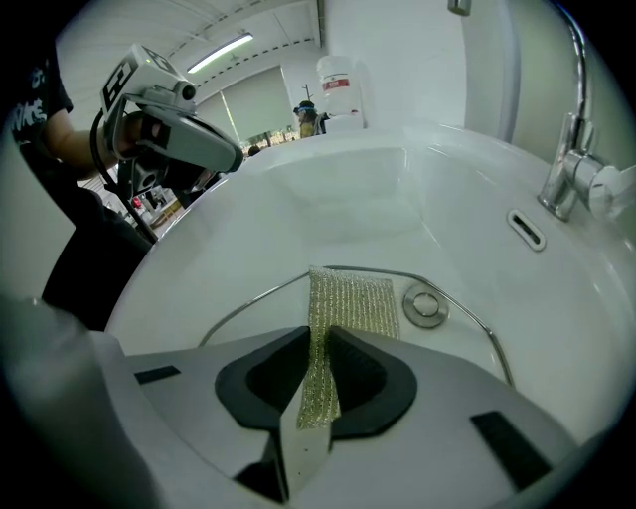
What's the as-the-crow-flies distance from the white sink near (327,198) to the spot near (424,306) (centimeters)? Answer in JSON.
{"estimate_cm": 29.0}
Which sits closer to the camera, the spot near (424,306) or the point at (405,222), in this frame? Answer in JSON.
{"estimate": "spot near (424,306)"}
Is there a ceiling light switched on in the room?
Yes, a long ceiling light is glowing at the upper left.
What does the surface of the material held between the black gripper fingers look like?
Shiny, gold-coloured and ribbed
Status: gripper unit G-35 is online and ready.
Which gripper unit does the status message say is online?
The status message says gripper unit G-35 is online.
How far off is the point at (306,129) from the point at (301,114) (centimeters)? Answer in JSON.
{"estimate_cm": 20.9}
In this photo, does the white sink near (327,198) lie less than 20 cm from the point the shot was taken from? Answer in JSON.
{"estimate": false}
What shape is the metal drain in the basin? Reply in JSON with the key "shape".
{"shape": "round"}
